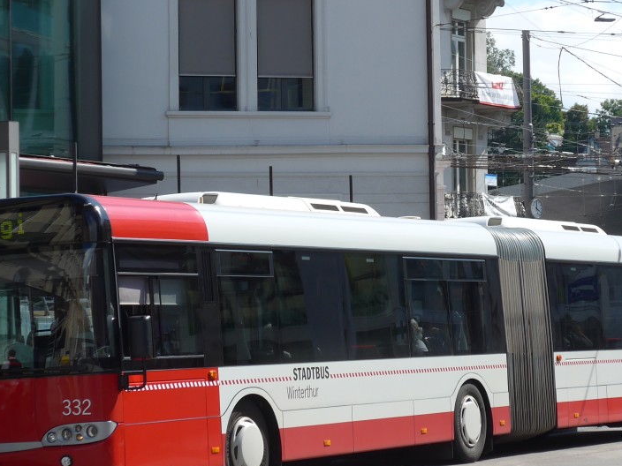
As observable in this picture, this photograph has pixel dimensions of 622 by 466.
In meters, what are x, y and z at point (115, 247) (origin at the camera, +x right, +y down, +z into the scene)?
(-1.67, 0.12, 12.05)

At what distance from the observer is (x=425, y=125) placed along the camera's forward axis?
2852cm

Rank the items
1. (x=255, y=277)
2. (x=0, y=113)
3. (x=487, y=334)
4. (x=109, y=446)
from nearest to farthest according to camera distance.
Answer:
(x=109, y=446), (x=255, y=277), (x=487, y=334), (x=0, y=113)

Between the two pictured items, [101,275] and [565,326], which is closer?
[101,275]

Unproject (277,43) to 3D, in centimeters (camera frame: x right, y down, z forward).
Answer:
(-66, -378, 2816)

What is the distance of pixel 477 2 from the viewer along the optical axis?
5191 cm

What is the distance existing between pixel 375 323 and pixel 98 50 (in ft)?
43.3

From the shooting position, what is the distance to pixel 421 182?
28.6m

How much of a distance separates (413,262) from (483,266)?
1.67 meters

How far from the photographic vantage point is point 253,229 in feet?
45.7

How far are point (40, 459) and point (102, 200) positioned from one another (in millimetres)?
2236

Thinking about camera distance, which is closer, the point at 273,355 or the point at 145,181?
the point at 273,355

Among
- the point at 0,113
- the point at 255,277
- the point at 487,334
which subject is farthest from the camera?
the point at 0,113

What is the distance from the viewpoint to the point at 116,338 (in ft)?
38.9

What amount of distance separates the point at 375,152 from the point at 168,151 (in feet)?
13.5

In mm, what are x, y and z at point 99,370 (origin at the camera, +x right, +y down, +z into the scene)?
(-1767, 1147, 11802)

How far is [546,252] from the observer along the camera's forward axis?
19.2 meters

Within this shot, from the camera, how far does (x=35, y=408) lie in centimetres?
1183

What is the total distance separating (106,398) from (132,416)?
321 millimetres

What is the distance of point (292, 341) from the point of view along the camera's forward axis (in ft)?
46.4

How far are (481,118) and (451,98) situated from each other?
337 centimetres

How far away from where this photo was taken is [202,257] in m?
13.1

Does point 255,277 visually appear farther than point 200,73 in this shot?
No
